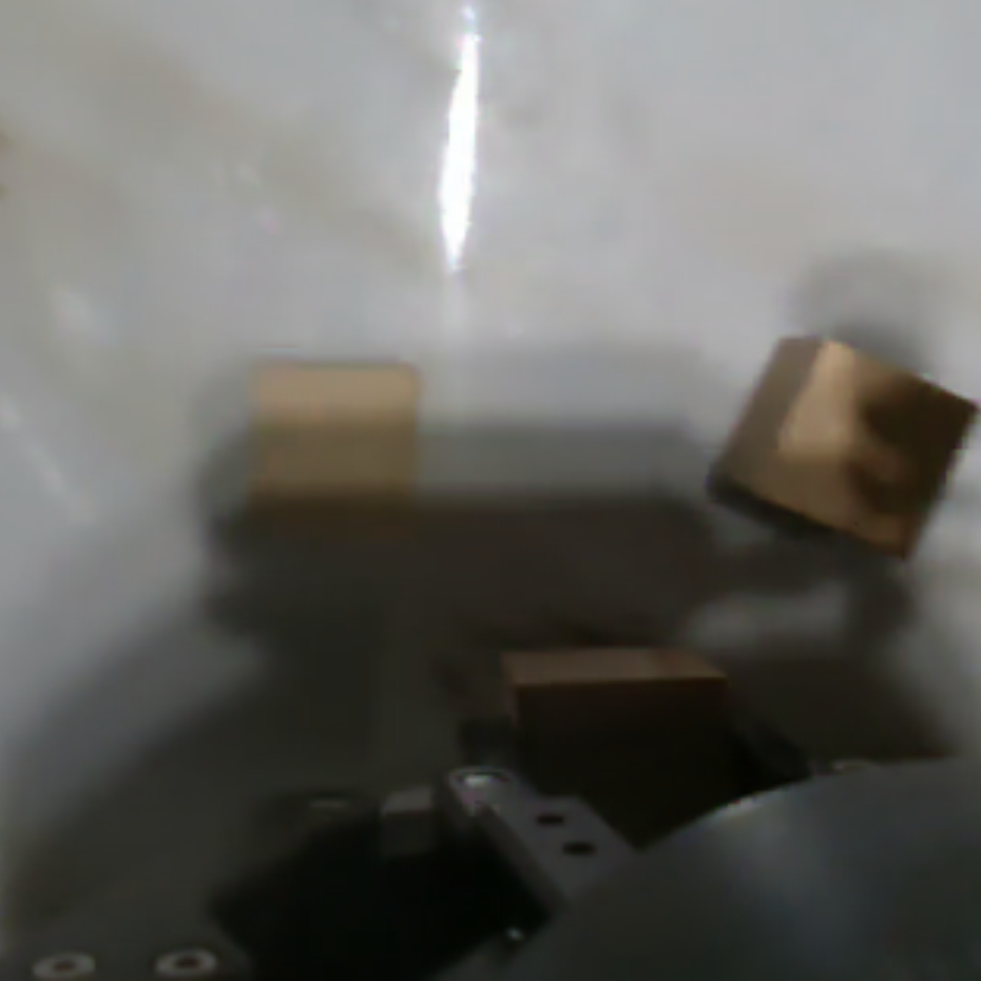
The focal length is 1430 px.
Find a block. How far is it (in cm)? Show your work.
Pixel: (849, 428)
Edge pixels: (754, 399), (944, 486)
Size in the image = sqrt((944 - 754)**2 + (486 - 399)**2) = 209 px
Actual size ~ 3.6 cm
Depth = focal length * actual size / size in the image = 1430 * 3.6 / 209 = 24.6 cm
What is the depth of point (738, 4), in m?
0.273
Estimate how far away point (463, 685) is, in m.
0.282
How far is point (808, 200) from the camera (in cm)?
27.5
